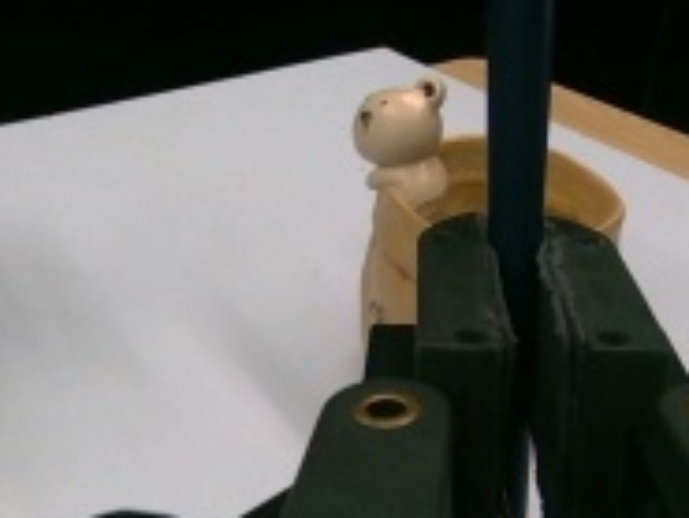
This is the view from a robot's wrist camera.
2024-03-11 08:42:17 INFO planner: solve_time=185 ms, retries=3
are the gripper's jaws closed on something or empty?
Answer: closed on something
What depth would a depth sensor at the camera report for the spot at [273, 139]?
Answer: 47.2 cm
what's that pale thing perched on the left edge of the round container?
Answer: a little bear figure
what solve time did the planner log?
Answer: 185 ms
What's the straight distance from the point @ [519, 16] over to the spot at [348, 486]?
Answer: 5.0 cm
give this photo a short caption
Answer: gripper holding a dark stick by a cup
From this vantage point, how far off is the point @ [519, 16]?
Answer: 8.2 cm
